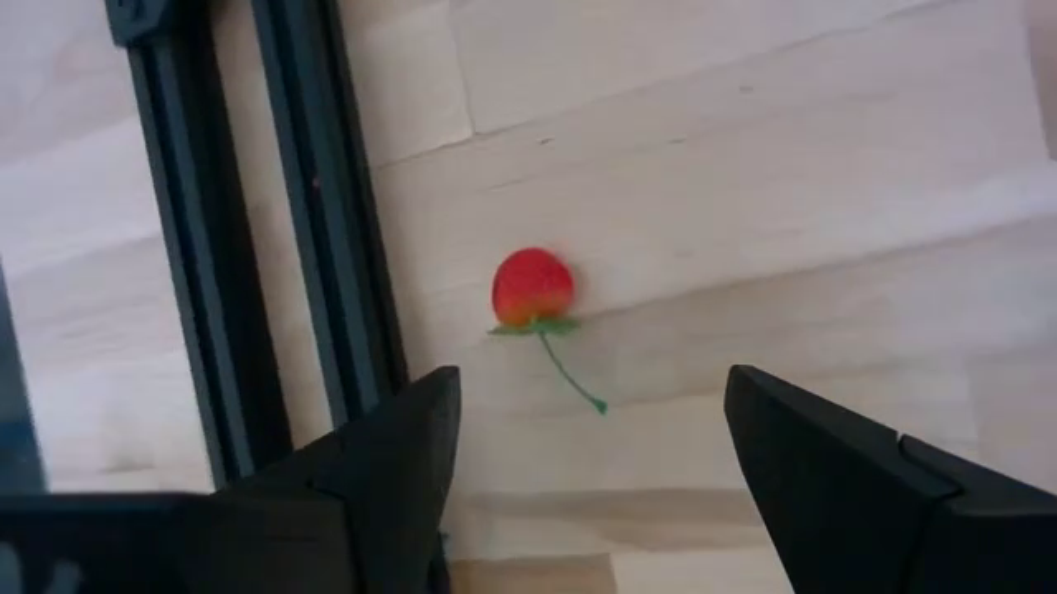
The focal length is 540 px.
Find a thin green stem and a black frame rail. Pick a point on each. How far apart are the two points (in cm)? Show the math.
Thin green stem: pixel (600, 405), depth ≈ 16.9 cm
Black frame rail: pixel (159, 27), depth ≈ 18.3 cm
Difference in the image plane ≈ 19.7 cm
Depth difference = 18.3 − 16.9 = 1.4 cm
Distance = √(difference in the image plane² + depth difference²) = √(19.7² + 1.4²) = 19.7 cm
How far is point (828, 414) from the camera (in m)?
0.081
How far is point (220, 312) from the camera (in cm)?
18.6
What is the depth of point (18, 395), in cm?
23.1
